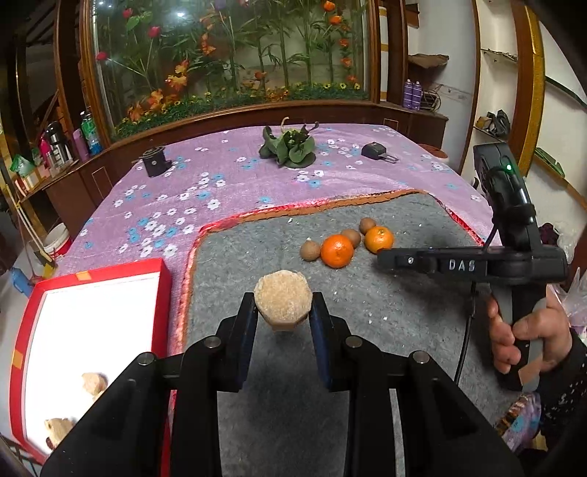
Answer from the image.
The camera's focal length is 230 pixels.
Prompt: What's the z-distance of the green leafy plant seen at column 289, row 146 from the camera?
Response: The camera is 44.9 cm from the green leafy plant seen at column 289, row 146.

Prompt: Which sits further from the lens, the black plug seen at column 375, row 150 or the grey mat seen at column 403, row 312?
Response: It's the black plug.

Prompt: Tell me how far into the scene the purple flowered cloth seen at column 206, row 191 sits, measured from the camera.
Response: It's about 38.8 cm away.

